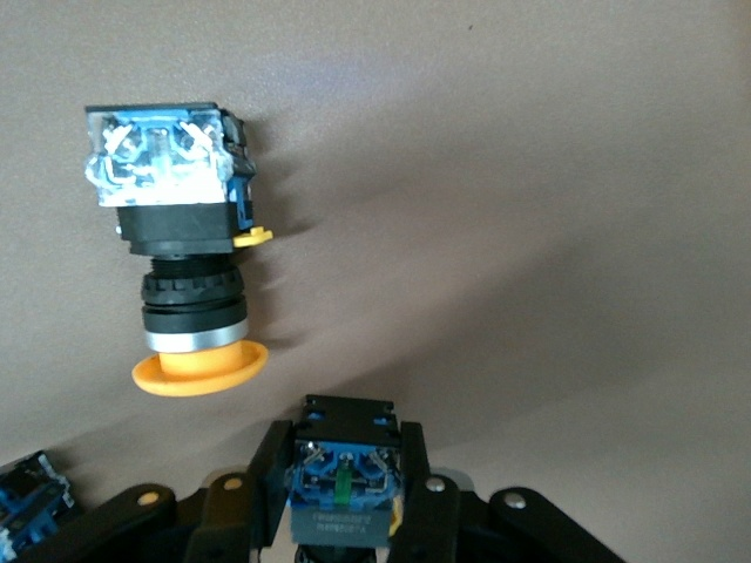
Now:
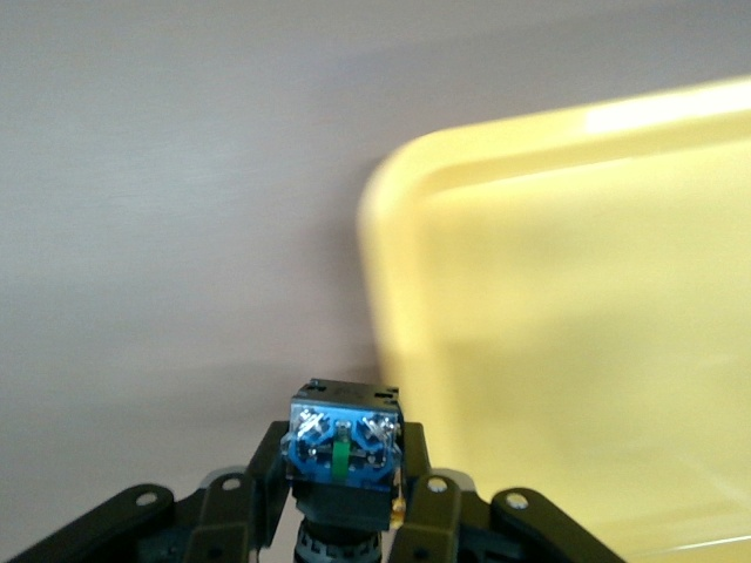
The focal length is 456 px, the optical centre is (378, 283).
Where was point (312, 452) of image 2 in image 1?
moved
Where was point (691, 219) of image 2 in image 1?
out of view
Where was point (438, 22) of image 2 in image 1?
out of view
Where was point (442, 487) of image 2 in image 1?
on the gripper
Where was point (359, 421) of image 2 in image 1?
moved
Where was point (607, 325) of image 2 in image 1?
out of view
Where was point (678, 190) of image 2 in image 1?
out of view
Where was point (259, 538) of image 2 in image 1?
on the gripper
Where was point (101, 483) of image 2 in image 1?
[327, 193]
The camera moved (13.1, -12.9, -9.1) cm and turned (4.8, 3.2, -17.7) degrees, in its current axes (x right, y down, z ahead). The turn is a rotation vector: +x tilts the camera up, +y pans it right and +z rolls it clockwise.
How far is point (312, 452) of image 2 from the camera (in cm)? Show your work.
Match in image 1: it moved, so can't triangulate
Depth ≈ 13.6 cm
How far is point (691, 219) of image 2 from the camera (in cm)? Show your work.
Match in image 1: out of view, so can't triangulate
Depth ≈ 22.1 cm
